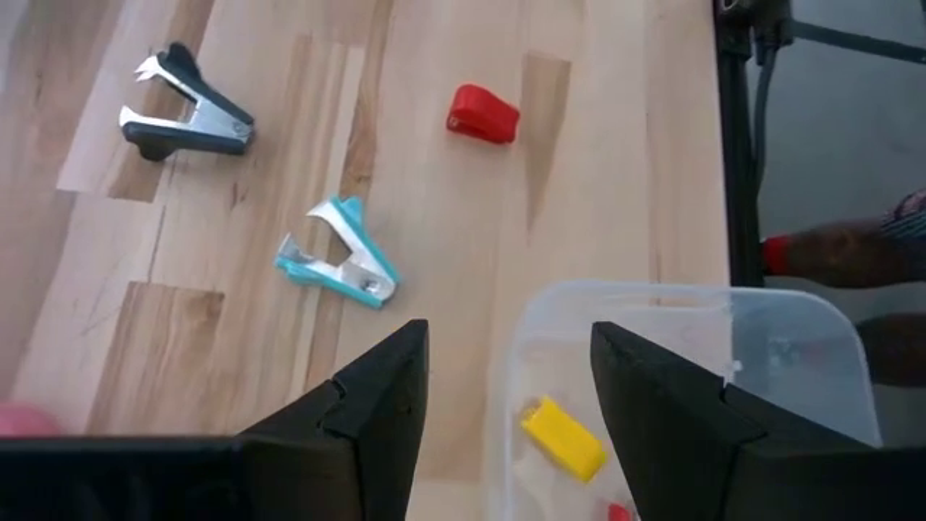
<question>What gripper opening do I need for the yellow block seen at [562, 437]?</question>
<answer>0.022 m</answer>
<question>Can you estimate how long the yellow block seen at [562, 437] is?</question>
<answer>0.040 m</answer>
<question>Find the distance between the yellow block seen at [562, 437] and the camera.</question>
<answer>0.213 m</answer>
